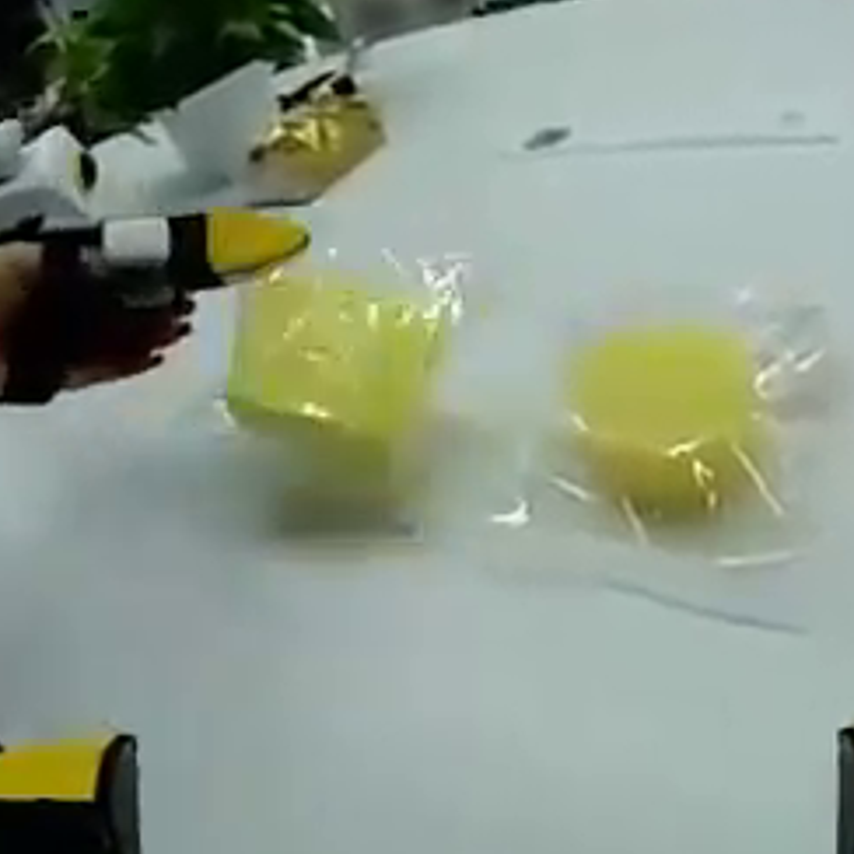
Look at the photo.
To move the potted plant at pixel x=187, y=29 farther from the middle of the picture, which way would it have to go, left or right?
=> left
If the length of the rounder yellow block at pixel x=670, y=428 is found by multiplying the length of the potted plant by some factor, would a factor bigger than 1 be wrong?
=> yes
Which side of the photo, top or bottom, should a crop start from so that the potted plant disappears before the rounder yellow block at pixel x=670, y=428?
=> top
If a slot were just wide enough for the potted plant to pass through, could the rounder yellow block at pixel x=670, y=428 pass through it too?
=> yes
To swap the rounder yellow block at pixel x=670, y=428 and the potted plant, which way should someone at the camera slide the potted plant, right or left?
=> right
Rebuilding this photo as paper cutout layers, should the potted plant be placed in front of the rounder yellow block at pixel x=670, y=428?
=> no
